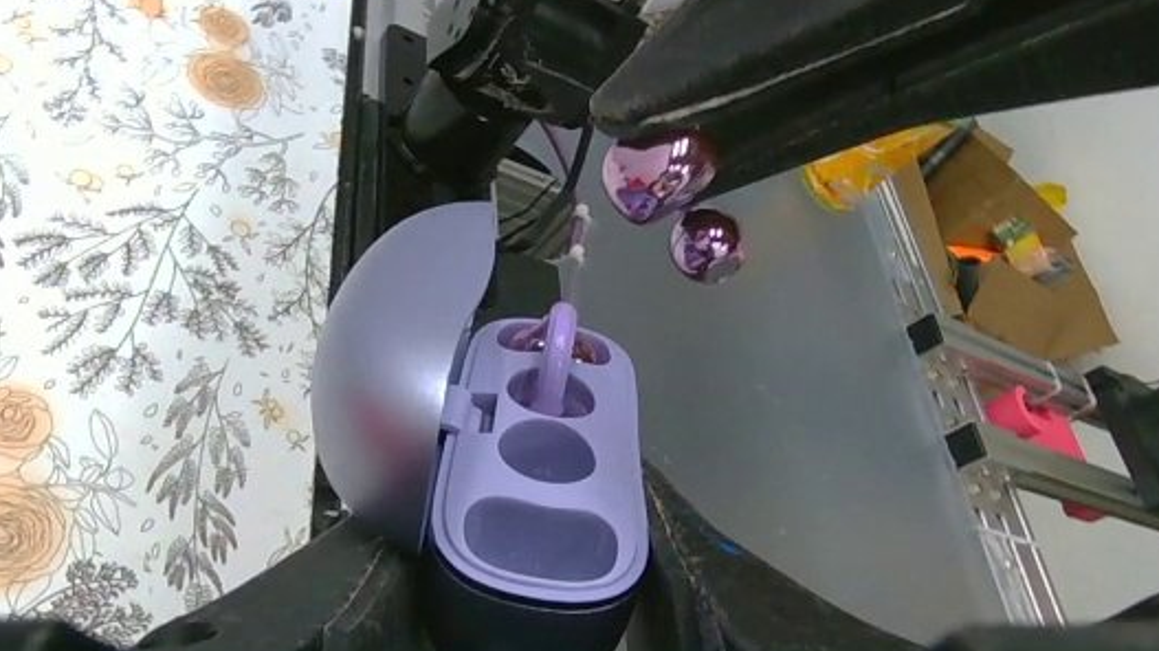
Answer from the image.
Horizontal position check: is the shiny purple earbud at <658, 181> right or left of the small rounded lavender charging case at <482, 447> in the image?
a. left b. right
b. right
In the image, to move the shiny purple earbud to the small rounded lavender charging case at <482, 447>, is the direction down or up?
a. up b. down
b. down
